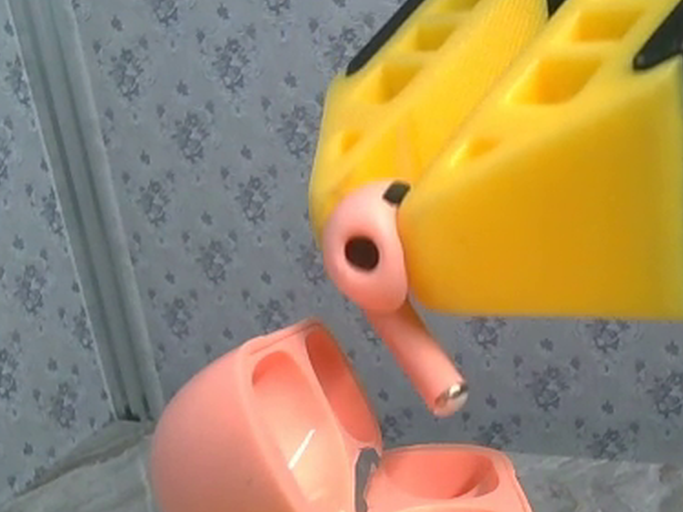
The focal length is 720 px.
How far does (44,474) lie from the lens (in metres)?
0.716

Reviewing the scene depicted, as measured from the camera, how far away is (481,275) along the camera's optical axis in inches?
3.15

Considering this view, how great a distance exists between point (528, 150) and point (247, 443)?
42 millimetres

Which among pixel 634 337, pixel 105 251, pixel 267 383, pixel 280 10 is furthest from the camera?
pixel 105 251

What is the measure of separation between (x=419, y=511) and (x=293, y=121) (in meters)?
0.649

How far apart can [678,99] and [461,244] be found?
0.028 m

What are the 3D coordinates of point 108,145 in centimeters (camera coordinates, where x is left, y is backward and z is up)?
(23.8, -78.2, 11.3)

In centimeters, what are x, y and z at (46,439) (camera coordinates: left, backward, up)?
(29.9, -75.3, -18.8)

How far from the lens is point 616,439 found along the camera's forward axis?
661 mm

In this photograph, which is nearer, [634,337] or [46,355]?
[634,337]

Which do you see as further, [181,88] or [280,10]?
[181,88]

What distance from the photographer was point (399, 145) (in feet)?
0.327

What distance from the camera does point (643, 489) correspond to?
0.549 meters

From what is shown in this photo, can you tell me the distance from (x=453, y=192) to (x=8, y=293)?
28.41 inches

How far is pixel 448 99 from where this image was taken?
104 millimetres

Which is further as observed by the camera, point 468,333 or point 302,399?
point 468,333

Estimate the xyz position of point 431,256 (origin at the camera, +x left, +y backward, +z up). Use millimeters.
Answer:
(-10, -80, 0)

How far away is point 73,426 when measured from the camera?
31.02 inches

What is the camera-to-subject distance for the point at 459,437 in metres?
0.725

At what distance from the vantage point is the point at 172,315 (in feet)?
2.685

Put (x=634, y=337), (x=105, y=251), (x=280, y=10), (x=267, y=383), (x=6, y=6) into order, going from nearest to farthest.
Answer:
(x=267, y=383)
(x=634, y=337)
(x=280, y=10)
(x=6, y=6)
(x=105, y=251)

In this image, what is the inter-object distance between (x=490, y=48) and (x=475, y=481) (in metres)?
0.064
